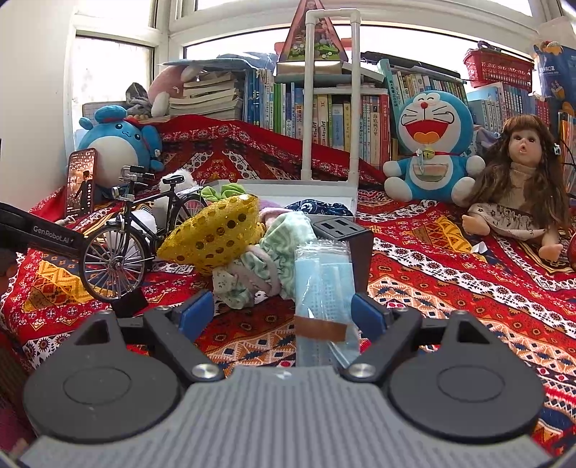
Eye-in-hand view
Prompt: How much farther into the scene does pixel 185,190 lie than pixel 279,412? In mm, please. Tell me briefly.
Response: About 234 mm.

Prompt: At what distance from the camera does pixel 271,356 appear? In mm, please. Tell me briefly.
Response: It's roughly 169 mm from the lens.

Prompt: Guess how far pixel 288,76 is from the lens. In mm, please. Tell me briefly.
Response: 581 mm or so.

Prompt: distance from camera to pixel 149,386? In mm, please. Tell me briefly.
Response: 46 mm from the camera.

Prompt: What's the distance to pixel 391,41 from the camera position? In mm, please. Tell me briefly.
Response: Somewhere near 634 mm.

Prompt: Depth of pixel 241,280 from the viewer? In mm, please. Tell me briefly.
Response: Close to 204 mm.

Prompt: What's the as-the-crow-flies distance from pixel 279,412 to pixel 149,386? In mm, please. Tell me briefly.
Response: Best guess: 29 mm.

